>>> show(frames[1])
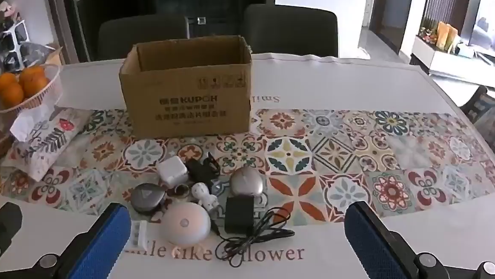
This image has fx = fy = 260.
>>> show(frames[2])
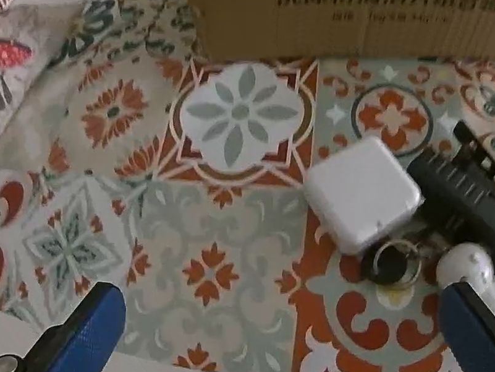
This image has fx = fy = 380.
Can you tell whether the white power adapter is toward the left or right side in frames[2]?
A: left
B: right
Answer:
B
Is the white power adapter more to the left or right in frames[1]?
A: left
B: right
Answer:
A
